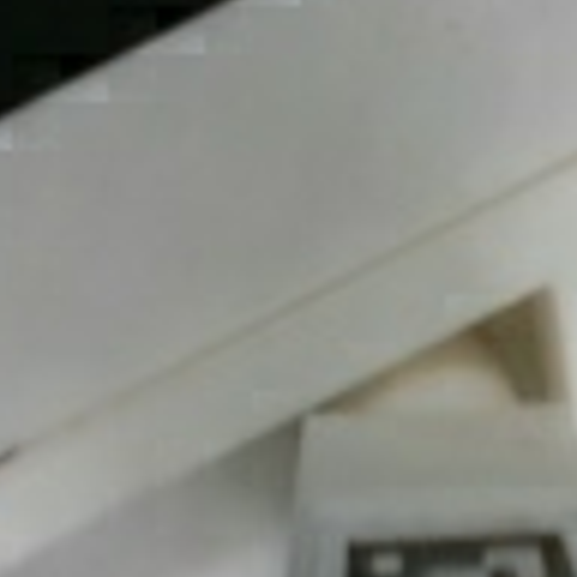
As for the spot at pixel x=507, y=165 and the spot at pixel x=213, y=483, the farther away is the spot at pixel x=213, y=483.
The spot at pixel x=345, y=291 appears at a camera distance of 11 centimetres.
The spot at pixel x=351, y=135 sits 10 centimetres from the camera.
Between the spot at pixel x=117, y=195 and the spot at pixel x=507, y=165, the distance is 4 centimetres.
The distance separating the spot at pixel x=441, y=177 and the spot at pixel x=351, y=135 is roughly 1 centimetre.
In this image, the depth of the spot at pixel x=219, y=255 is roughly 11 centimetres.
